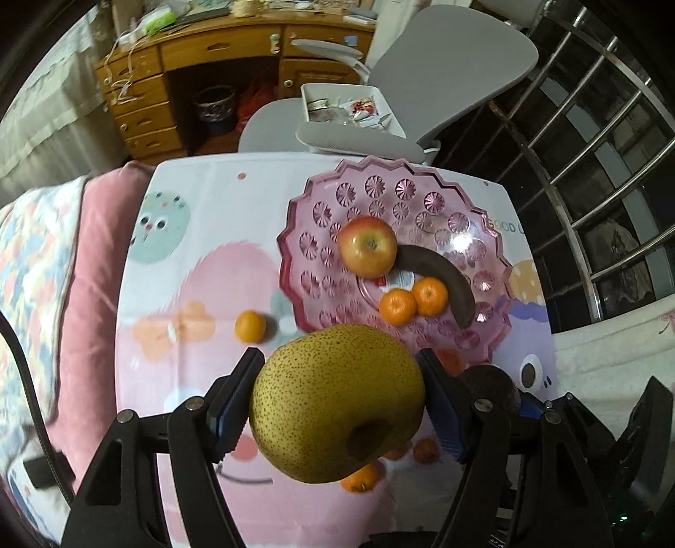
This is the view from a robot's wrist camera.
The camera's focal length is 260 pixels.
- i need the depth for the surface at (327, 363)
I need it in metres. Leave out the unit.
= 0.084
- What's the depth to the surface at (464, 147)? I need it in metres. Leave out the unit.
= 0.696
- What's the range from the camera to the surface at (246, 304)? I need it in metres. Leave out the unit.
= 0.279
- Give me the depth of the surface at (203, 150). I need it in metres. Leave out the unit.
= 1.128
